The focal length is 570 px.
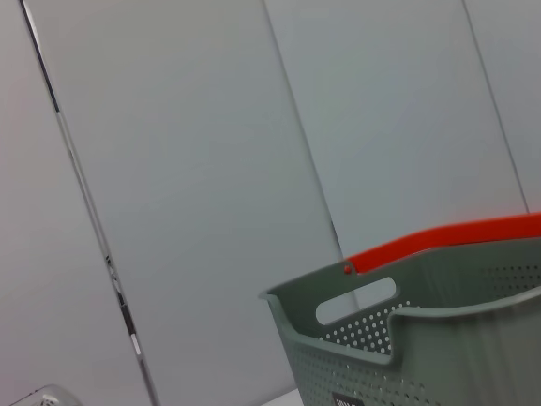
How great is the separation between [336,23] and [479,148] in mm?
296

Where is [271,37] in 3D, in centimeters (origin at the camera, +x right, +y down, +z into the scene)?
(0.2, -28.2, 97.3)

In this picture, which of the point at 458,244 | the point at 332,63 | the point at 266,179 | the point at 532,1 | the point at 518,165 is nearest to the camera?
the point at 532,1

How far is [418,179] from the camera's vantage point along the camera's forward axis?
2.434ft

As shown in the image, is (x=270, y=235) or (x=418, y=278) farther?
(x=270, y=235)

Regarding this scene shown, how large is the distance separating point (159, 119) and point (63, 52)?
0.170 meters

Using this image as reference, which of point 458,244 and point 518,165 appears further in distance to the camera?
point 458,244

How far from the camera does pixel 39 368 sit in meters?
0.811

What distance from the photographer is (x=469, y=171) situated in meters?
0.659

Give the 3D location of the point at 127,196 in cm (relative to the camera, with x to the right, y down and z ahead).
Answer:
(-22.0, -1.0, 87.2)

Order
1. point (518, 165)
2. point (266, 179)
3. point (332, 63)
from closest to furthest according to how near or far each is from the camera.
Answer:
point (518, 165)
point (332, 63)
point (266, 179)

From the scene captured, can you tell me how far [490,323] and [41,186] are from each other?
2.291 feet

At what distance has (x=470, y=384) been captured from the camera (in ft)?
1.077

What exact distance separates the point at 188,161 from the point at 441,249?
1.385 ft

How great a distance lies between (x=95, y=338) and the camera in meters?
0.837

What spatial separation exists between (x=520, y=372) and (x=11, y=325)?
2.312 feet

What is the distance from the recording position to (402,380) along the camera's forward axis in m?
0.384

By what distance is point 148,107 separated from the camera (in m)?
0.897

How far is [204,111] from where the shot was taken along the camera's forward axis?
92.6 cm

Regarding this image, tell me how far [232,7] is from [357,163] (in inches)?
13.63

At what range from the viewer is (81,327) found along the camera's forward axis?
0.833 m

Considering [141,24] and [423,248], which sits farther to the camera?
[141,24]

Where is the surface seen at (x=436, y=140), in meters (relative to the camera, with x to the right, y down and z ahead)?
(0.203, -0.077, 0.694)
